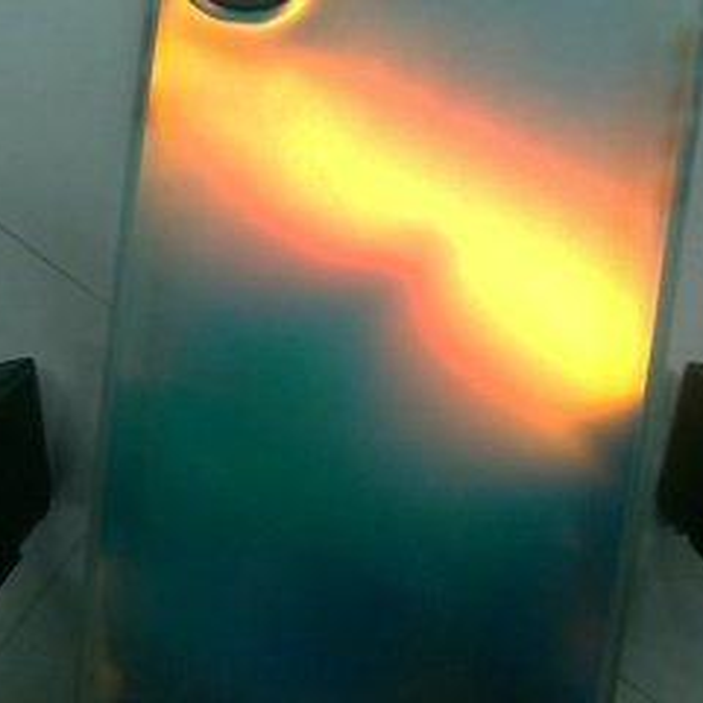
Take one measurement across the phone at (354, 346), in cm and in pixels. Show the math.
Physical size ≈ 7.8 cm
Edge pixels: (113, 323), (647, 374)
Size in the image = sqrt((647 - 113)^2 + (374 - 323)^2) = 536 px
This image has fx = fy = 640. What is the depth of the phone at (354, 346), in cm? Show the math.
Distance from the camera = focal length * physical size / size in the image = 640 * 7.8 / 536 = 9.3 cm
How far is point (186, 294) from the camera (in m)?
0.094
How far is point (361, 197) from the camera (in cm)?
9.2
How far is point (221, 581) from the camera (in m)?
0.086
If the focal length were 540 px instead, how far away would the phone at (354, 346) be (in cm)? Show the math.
Distance from the camera = focal length * physical size / size in the image = 540 * 7.8 / 536 = 7.9 cm
